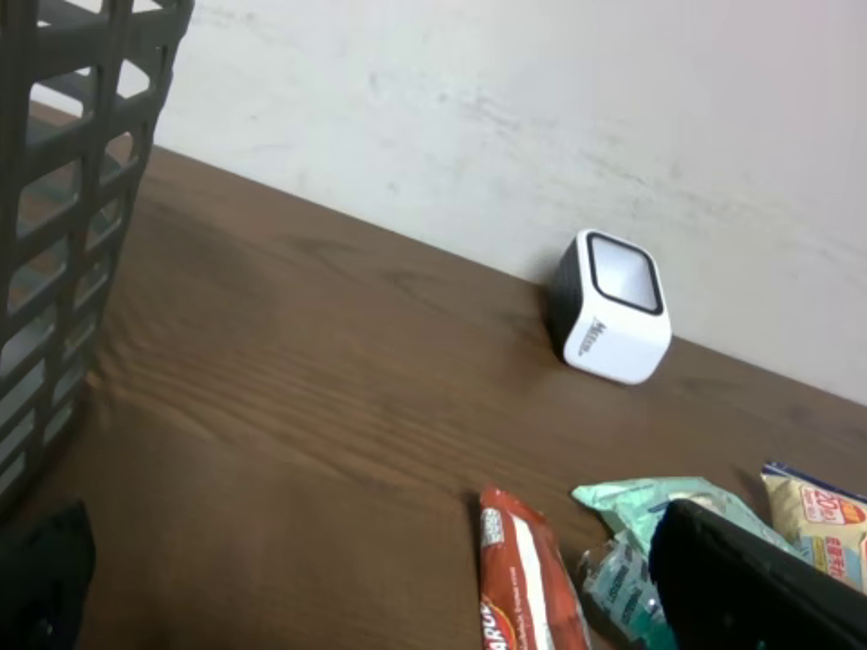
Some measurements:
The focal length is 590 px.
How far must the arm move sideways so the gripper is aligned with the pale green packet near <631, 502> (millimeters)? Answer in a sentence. The arm's lateral step to align the jaws with the pale green packet near <631, 502> is 162mm right.
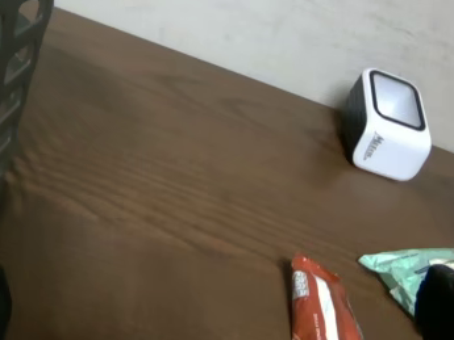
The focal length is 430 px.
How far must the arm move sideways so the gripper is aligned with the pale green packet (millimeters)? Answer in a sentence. The arm's lateral step to align the jaws with the pale green packet is 162mm right.
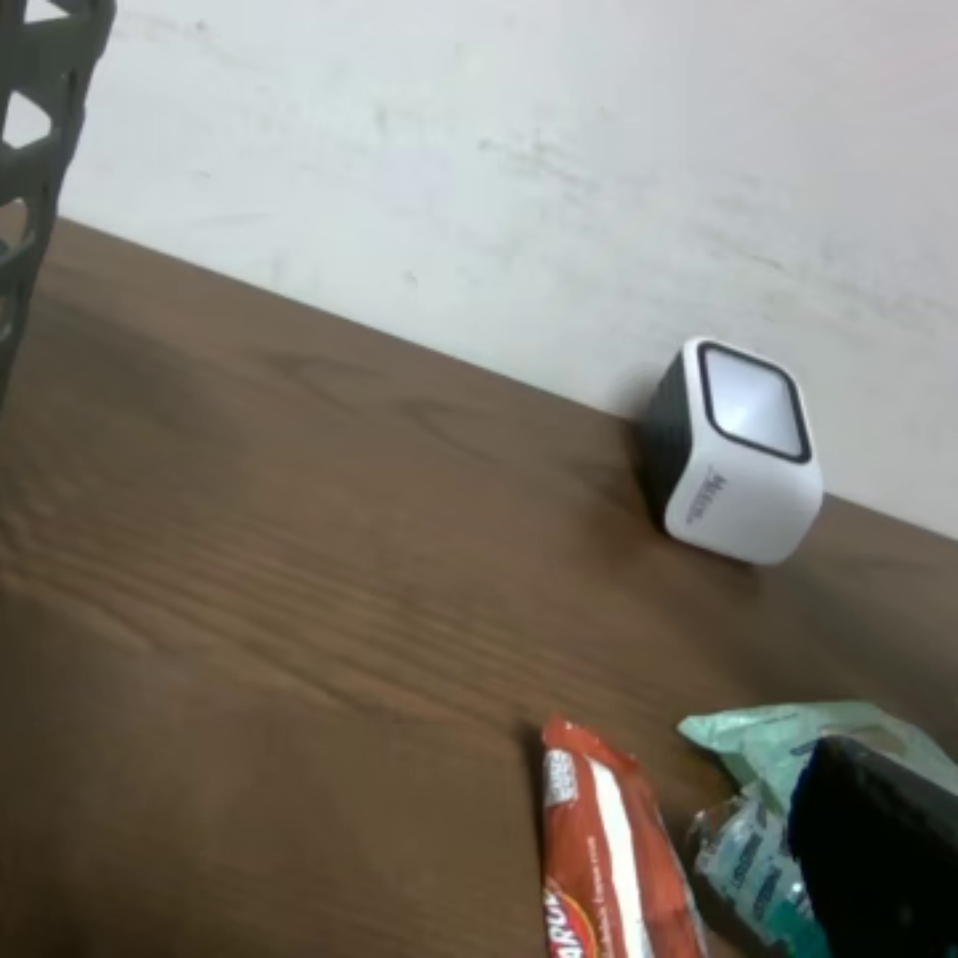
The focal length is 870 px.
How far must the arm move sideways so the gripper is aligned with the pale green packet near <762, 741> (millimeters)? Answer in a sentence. The arm's lateral step to align the jaws with the pale green packet near <762, 741> is 161mm right.
